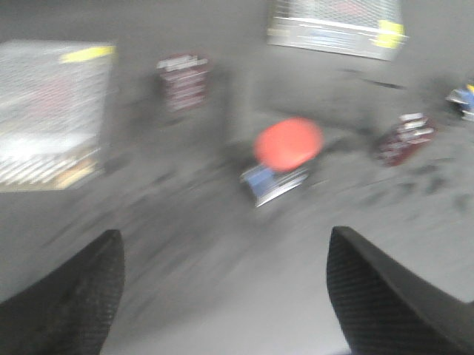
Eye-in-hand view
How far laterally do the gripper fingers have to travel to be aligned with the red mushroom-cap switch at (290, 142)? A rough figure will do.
5 cm to the right.
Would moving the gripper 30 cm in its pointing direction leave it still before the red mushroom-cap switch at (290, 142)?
No.
